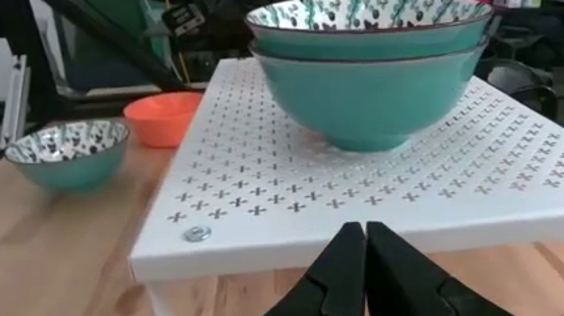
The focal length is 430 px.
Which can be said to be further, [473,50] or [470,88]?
[470,88]

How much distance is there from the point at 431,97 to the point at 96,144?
1.588 feet

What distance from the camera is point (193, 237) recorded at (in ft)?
0.53

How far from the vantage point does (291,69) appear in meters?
0.18

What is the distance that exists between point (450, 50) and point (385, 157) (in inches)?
2.76

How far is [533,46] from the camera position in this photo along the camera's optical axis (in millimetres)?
3065

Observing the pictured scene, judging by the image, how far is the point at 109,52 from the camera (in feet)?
2.38

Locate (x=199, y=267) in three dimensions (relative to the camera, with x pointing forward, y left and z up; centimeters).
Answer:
(15.6, 2.9, -4.0)

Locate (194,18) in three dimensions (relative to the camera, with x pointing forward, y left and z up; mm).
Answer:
(535, 106, 172)

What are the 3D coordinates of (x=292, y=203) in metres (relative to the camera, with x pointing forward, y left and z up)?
(0.178, -0.005, -0.019)

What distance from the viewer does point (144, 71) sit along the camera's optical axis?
74.3 centimetres

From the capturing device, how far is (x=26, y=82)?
2.290 feet

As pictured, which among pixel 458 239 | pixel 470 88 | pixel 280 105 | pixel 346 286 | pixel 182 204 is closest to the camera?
pixel 346 286

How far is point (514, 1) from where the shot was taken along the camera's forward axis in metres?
2.06

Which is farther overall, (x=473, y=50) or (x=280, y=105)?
(x=280, y=105)

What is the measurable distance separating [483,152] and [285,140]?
0.11 metres

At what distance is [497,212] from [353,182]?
6.3 cm

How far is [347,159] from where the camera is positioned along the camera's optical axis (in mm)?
213

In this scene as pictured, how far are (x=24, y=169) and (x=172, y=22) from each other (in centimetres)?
23.7

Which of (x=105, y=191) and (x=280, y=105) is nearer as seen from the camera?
(x=280, y=105)

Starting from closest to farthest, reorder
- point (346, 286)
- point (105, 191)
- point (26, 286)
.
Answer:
point (346, 286), point (26, 286), point (105, 191)

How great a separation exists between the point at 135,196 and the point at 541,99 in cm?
59.3

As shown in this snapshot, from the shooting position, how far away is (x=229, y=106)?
30.9 centimetres
